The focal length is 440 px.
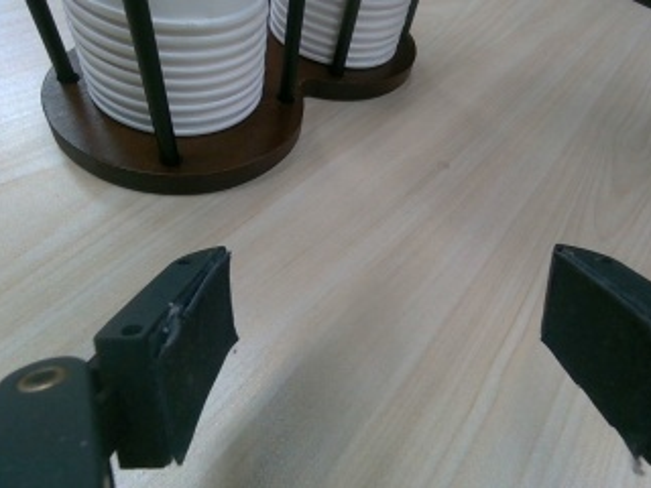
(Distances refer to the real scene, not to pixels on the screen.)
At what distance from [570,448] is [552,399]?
16 mm

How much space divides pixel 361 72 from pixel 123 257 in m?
0.150

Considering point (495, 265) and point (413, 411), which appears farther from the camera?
point (495, 265)

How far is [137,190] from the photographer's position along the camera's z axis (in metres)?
0.170

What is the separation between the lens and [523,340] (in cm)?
16.0

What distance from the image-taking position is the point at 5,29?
217mm

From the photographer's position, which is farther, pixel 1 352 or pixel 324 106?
pixel 324 106

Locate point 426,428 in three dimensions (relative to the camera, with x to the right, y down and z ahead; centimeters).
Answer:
(3.1, 5.7, 13.4)

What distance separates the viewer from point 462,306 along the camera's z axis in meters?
0.164

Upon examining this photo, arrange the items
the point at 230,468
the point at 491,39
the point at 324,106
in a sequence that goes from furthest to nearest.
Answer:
the point at 491,39 > the point at 324,106 > the point at 230,468

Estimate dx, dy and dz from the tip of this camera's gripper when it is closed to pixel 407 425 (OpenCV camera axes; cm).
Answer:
(1.0, 4.9, 2.1)

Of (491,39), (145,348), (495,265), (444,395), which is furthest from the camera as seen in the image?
(491,39)

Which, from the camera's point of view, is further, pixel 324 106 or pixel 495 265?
pixel 324 106

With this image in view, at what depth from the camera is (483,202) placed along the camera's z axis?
20.3 centimetres

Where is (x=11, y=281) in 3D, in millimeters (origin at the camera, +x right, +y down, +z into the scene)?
(-98, 12, 140)

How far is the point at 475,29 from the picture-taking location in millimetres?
319

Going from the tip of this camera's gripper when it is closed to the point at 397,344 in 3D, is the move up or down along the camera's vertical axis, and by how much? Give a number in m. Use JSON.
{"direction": "down", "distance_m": 0.028}

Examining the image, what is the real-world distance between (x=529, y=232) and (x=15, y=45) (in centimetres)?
25.4

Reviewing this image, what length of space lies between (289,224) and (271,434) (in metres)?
0.078

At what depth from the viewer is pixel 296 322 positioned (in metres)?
0.149

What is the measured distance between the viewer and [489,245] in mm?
186

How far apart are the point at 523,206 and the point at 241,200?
13.2 centimetres

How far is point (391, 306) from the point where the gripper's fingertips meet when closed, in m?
0.050

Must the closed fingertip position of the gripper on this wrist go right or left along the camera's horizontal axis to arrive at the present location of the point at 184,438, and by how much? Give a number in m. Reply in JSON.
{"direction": "left", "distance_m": 0.038}

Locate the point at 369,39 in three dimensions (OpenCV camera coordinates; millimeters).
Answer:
(22, -102, 218)

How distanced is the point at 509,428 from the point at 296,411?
6.9 centimetres

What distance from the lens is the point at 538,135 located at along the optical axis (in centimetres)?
24.7
